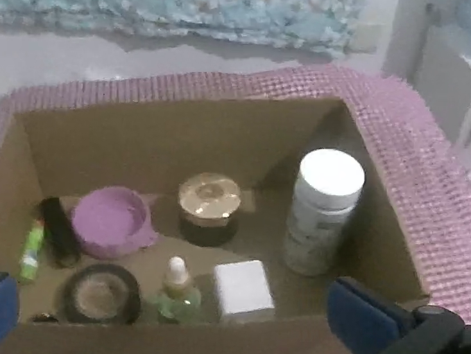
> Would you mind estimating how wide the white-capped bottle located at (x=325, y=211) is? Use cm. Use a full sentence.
The real width of the white-capped bottle located at (x=325, y=211) is roughly 5 centimeters.
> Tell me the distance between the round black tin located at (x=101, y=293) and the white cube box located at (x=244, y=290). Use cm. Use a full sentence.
A string stretched from the round black tin located at (x=101, y=293) to the white cube box located at (x=244, y=290) would measure 12 centimeters.
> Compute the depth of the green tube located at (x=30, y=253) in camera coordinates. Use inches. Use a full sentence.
The distance from the camera to the green tube located at (x=30, y=253) is 16 inches.
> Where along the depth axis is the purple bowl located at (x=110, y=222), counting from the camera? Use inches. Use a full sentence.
The purple bowl located at (x=110, y=222) has a depth from the camera of 17 inches.
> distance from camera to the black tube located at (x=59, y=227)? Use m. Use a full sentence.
The range from the camera to the black tube located at (x=59, y=227) is 0.43 meters.
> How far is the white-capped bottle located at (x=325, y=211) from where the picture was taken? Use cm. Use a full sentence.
The white-capped bottle located at (x=325, y=211) is at a depth of 34 centimeters.
